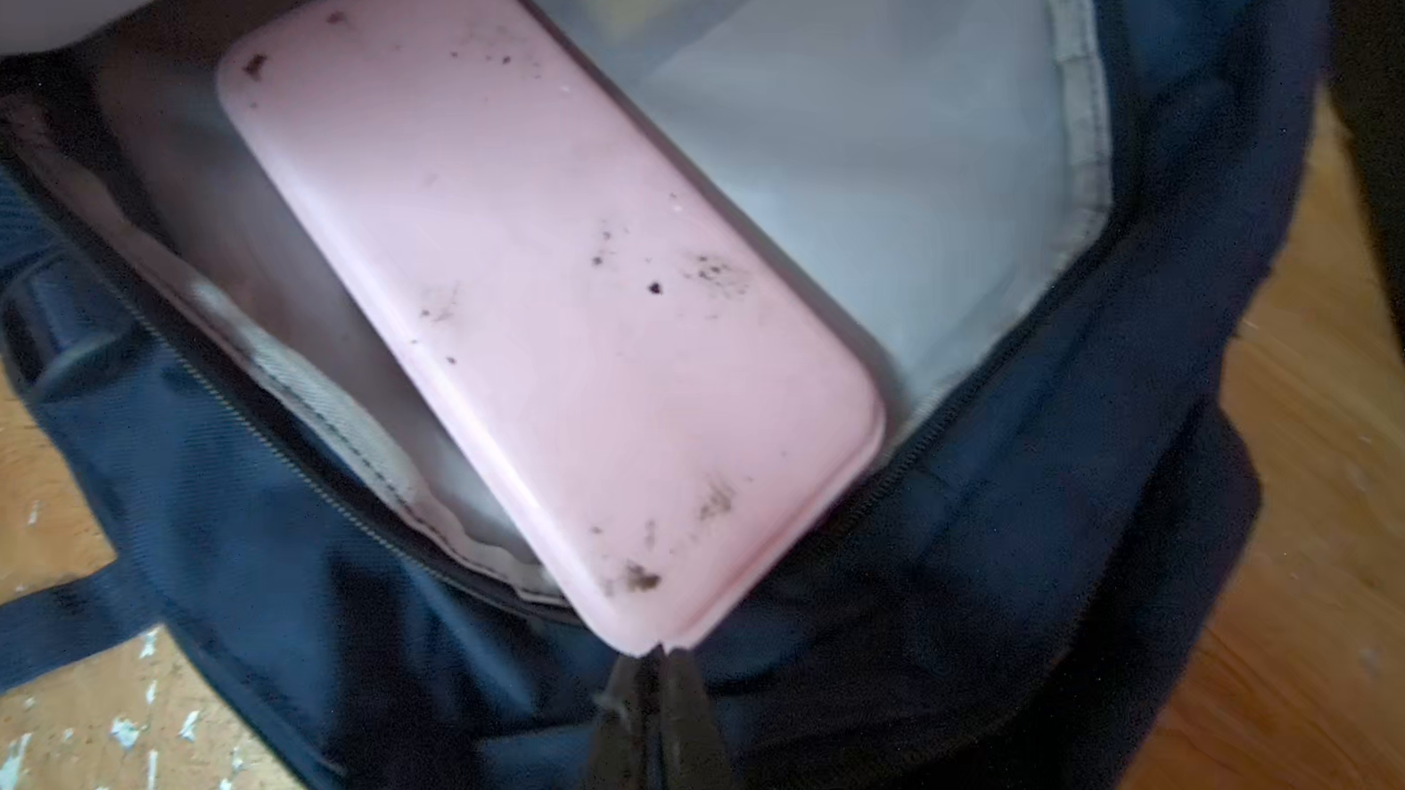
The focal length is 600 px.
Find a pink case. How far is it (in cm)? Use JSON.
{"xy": [652, 399], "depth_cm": 14.3}
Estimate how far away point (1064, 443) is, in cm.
12.9
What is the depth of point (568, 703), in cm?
13.7
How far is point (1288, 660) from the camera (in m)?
0.176
